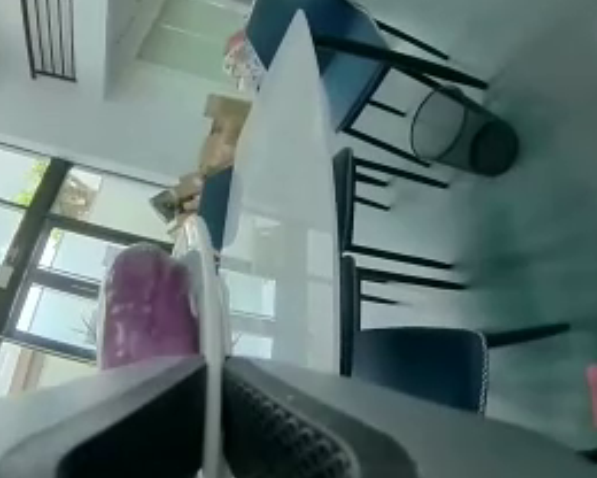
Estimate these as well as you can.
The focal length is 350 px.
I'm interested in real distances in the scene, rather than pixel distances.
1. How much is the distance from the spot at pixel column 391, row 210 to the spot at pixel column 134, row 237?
367.4 centimeters
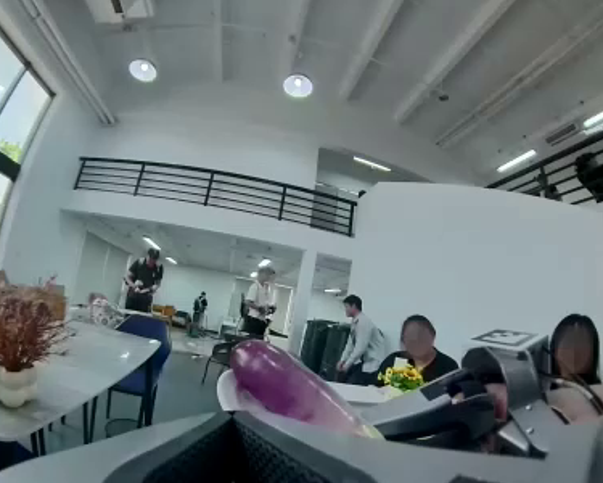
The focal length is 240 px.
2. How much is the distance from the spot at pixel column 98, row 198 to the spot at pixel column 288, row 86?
427.0 centimeters
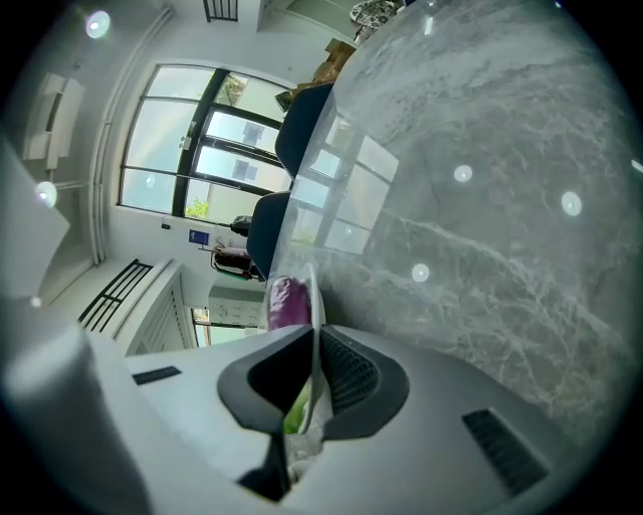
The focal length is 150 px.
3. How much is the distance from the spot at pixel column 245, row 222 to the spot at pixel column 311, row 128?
260.8 centimeters
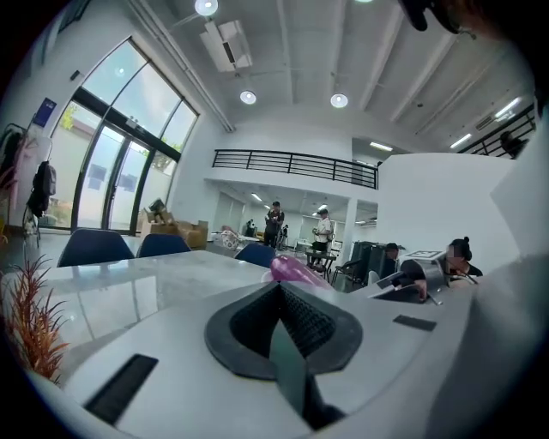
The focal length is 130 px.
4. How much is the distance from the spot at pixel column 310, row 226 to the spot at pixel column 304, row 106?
583.5 centimeters
